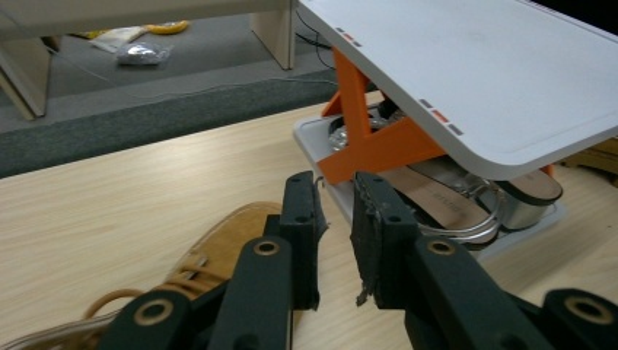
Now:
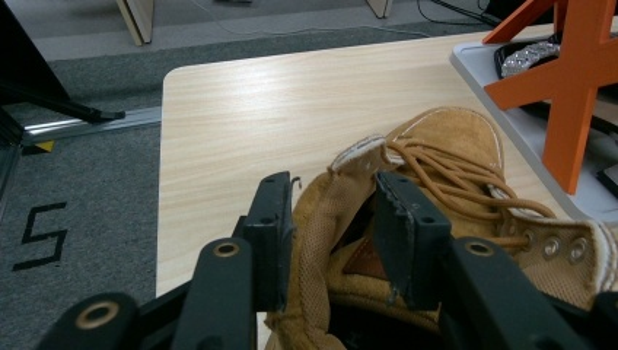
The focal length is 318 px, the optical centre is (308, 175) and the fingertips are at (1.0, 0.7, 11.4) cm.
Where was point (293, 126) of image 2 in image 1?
[120, 233]
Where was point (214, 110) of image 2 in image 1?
[35, 226]
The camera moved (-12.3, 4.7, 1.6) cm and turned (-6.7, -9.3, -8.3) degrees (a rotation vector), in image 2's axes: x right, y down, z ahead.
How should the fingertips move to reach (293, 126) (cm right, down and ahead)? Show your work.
Match in image 1: (120, 233)
Lens distortion: small
Corrected for the turn = (120, 233) rotated by (6.7, 9.3, 8.3) degrees = (182, 171)
Disparity in x = 182 - 293 = -111 px
Pixels from centre = 182 - 308 = -126 px
Depth = (focal length * move right - pixels from centre * move ahead) / disparity = (318 * (-12.3) - (-126) * 1.6) / (-111) = (-3911.4 - (-201.6)) / (-111) = -3709.8 / (-111) = 33.4 cm
Right of the camera = (x - centre x) * depth / focal length = (293 - 308) * 33.4 / 318 = -1.6 cm
Down from the camera = (y - centre y) * depth / focal length = (126 - 175) * 33.4 / 318 = -5.1 cm
From the fingertips = (right, down, depth) - fingertips = (-1.6, -5.1, 33.4) - (1.0, 0.7, 11.4) = (-2.6, -5.8, 22.0) cm
Is that point where the fingertips would close? no
